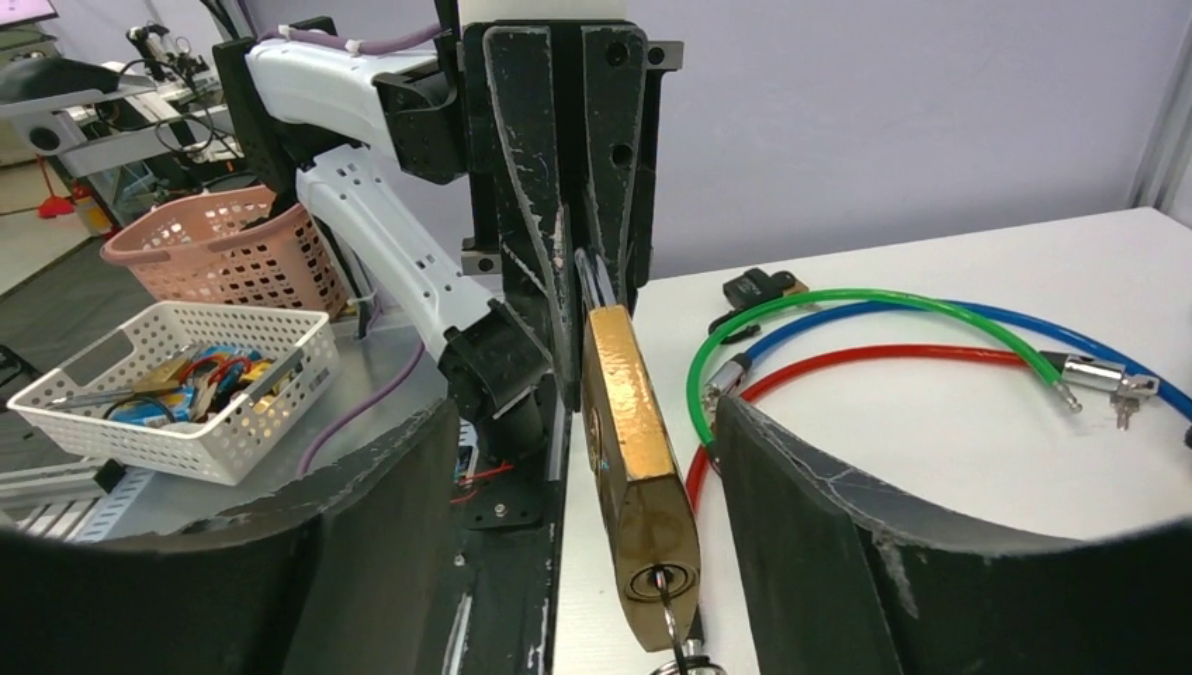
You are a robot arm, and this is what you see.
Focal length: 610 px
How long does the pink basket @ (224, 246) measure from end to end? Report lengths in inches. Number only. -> 11.6
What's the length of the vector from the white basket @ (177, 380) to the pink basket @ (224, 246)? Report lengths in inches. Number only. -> 6.9
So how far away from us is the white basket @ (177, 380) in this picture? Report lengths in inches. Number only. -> 29.2
